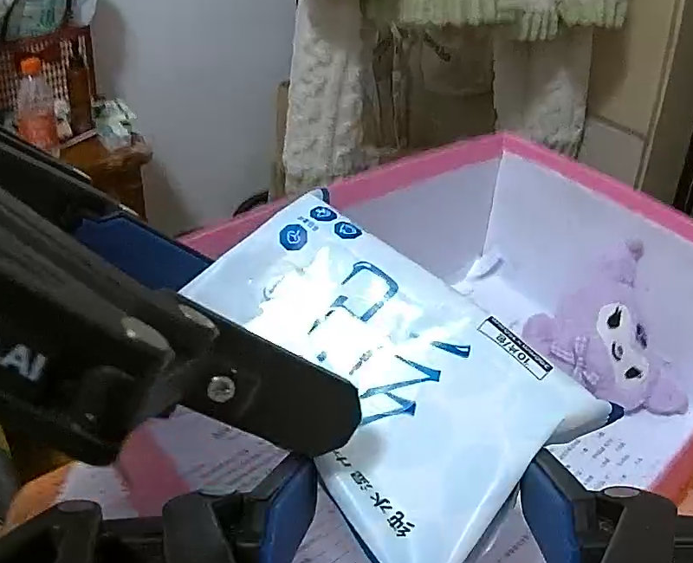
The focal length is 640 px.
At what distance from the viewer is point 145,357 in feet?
0.278

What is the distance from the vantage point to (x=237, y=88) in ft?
4.769

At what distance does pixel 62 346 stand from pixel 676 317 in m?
0.332

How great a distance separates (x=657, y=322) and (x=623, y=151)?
2.910 feet

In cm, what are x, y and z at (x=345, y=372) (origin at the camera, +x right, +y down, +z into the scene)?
(0.0, 2.2, 15.4)

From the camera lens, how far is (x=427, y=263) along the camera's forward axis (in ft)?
1.310

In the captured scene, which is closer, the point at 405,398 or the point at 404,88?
the point at 405,398

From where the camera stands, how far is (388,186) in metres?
0.340

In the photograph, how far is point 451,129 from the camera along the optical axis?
4.514 feet

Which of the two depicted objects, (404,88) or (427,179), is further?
(404,88)

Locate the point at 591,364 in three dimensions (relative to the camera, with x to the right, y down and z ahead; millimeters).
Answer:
(126, 42, 316)

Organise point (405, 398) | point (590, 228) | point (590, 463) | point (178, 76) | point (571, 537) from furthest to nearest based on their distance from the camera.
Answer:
point (178, 76) > point (590, 228) > point (590, 463) > point (405, 398) > point (571, 537)

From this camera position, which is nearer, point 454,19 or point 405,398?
point 405,398

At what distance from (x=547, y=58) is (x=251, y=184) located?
0.821 m

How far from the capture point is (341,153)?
0.964 meters

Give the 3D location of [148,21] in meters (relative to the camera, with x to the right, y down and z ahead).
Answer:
(-0.428, -0.551, 1.249)

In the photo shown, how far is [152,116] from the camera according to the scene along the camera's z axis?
1370mm

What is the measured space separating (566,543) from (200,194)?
59.86 inches

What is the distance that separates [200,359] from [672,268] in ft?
0.968

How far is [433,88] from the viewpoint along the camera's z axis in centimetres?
135.8

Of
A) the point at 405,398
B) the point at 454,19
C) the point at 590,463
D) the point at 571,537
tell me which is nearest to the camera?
the point at 571,537

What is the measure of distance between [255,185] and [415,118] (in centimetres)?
44.6

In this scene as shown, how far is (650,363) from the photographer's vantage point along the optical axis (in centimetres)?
32.8
